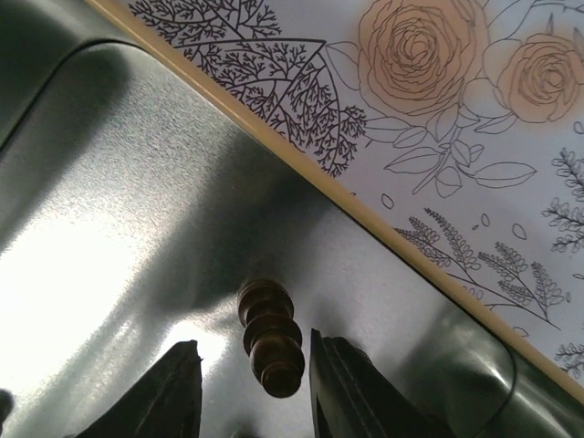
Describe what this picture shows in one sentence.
A dark gripper reaches toward a small brown, ridged object on a shiny metal surface, beside a light-coloured floral-patterned surface with a tan edge.
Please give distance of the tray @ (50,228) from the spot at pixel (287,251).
Approximately 7.1 cm.
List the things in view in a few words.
Dark gripper fingers, brown ridged object, shiny metal surface, floral-patterned surface, tan edge strip
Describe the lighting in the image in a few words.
Uneven, with bright glare and dark shadows
